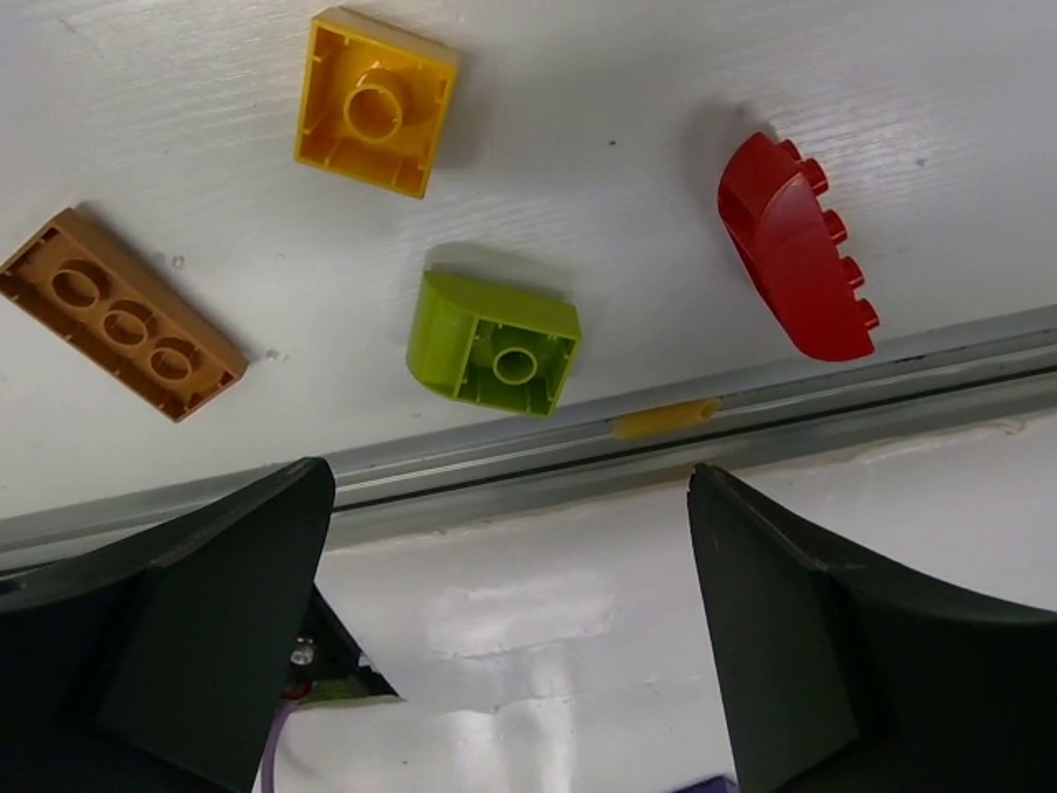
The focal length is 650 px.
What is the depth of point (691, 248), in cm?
19.6
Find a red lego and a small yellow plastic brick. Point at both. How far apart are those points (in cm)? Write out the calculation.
Red lego: at (786, 238), depth: about 16.2 cm
Small yellow plastic brick: at (375, 98), depth: about 15.0 cm
Gap in the image plane: about 10.4 cm
Depth gap = 16.2 - 15.0 = 1.2 cm
Straight-line distance = sqrt(gap in the image plane^2 + depth gap^2) = sqrt(10.4^2 + 1.2^2) = 10.5 cm
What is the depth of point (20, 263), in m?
0.179
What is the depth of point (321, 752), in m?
0.380
